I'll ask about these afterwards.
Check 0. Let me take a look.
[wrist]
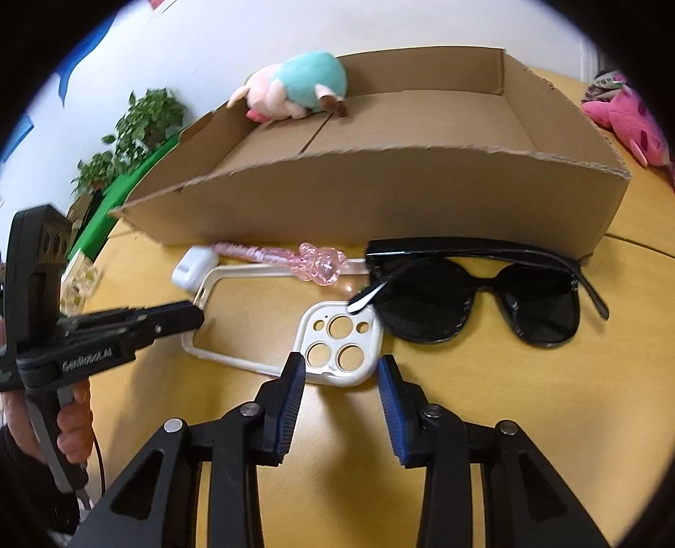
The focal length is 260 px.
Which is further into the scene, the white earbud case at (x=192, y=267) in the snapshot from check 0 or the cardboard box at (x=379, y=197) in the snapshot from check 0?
the white earbud case
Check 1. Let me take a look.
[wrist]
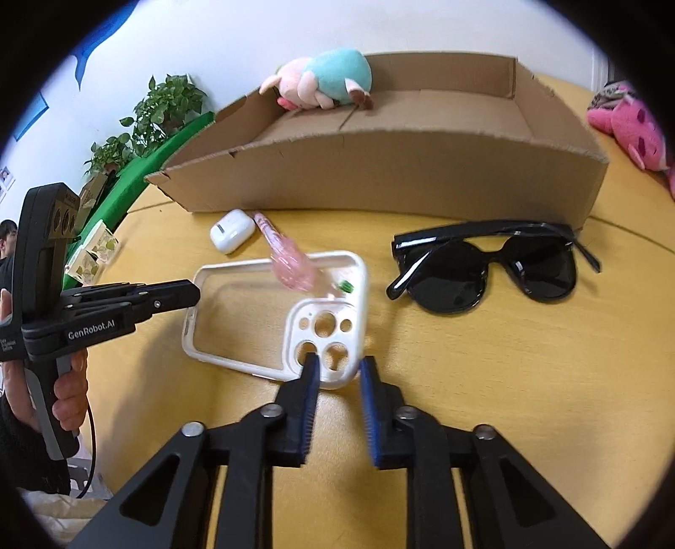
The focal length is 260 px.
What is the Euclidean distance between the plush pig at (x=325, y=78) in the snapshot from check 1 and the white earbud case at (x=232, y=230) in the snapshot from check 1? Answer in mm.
278 millimeters
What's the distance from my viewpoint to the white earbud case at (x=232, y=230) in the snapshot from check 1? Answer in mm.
218 millimeters
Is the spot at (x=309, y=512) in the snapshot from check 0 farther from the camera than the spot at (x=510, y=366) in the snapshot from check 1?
no
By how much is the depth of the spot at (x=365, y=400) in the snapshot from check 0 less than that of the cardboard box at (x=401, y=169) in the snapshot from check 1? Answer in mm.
26 millimeters
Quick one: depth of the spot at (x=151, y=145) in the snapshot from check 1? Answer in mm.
884 millimeters
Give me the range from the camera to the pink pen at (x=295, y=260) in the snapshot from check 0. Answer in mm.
162 millimeters
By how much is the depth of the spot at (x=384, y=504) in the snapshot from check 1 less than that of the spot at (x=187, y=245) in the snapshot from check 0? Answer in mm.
152 millimeters
